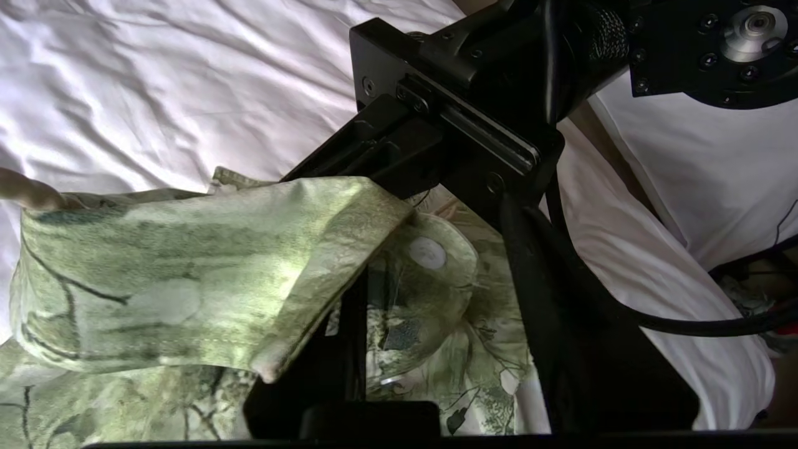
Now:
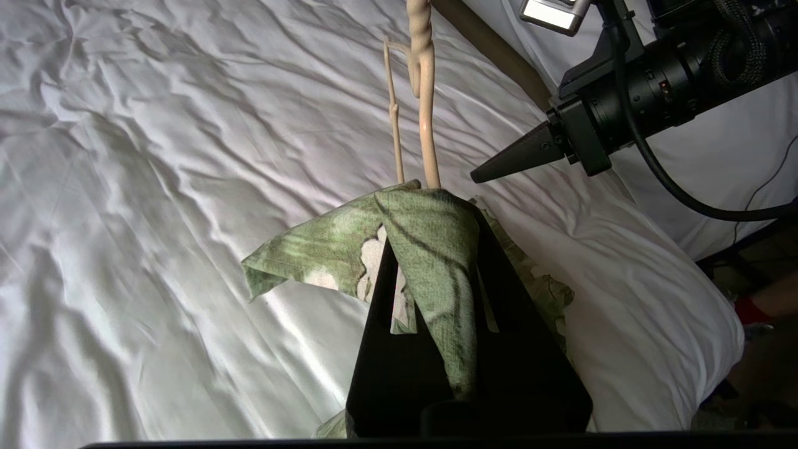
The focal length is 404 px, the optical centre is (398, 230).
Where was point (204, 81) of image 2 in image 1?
[77, 47]
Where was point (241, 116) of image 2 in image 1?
[121, 93]
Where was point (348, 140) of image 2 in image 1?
[261, 124]
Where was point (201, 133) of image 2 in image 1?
[62, 115]
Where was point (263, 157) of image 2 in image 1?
[143, 146]
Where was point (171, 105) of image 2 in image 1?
[27, 77]
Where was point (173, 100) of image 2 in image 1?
[30, 72]
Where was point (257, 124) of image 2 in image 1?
[141, 103]
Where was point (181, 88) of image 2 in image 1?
[44, 56]
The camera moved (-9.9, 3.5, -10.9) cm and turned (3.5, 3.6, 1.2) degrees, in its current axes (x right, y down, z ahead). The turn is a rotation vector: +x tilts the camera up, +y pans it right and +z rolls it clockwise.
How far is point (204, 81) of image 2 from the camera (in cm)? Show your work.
Match in image 1: (77, 47)
Lens distortion: small
Without the rotation = (77, 47) rotated by (-3.5, -3.6, -1.2) degrees = (39, 74)
Shift in x = 39 - 204 = -165 px
Pixels from centre = 39 - 398 = -359 px
Depth = (focal length × move right - pixels from centre × move ahead) / shift = (404 × (-9.9) - (-359) × (-10.9)) / (-165) = (-3999.6 - 3913.1) / (-165) = -7912.7 / (-165) = 48.0 cm
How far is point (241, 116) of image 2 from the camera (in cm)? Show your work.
Match in image 1: (121, 93)
Lens distortion: small
Without the rotation = (121, 93) rotated by (-3.5, -3.6, -1.2) degrees = (85, 121)
Shift in x = 85 - 241 = -156 px
Pixels from centre = 85 - 398 = -313 px
Depth = (focal length × move right - pixels from centre × move ahead) / shift = (404 × (-9.9) - (-313) × (-10.9)) / (-156) = (-3999.6 - 3411.7) / (-156) = -7411.3 / (-156) = 47.5 cm
